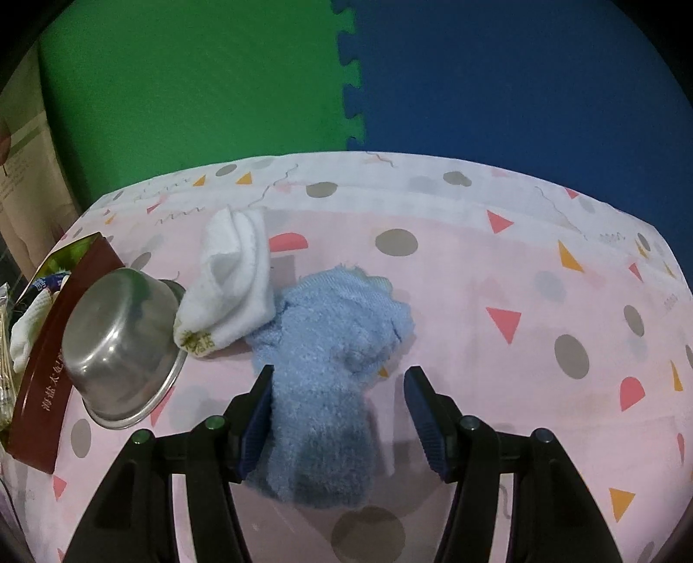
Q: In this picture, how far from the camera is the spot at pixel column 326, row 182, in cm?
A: I'd say 25.0cm.
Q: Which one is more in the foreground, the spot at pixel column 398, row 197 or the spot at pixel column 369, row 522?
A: The spot at pixel column 369, row 522, by the look of it.
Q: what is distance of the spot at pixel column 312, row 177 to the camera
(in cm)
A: That's 26.1cm.
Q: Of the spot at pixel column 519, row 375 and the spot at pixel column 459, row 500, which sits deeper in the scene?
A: The spot at pixel column 519, row 375, I'd say.
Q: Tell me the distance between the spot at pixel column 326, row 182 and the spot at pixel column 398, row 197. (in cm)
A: My estimate is 7.6cm.
